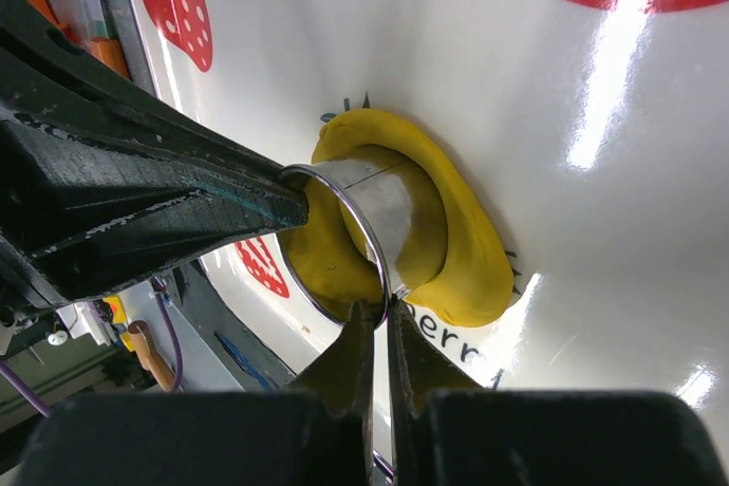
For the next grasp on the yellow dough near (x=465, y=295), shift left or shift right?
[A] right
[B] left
A

